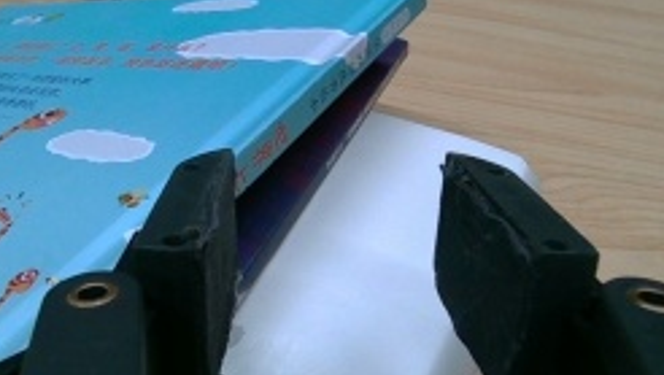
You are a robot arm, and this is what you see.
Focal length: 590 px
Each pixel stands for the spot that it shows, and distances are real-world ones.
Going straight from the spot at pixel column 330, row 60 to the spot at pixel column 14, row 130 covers 3.9 in.
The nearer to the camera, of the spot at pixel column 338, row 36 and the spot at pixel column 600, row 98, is the spot at pixel column 338, row 36.
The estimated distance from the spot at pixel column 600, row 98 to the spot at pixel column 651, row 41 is 2.8 in.
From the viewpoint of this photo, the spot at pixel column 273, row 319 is 5.6 in away.
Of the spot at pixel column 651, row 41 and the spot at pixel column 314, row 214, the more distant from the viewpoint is the spot at pixel column 651, row 41.
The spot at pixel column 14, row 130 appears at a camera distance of 6.7 in.
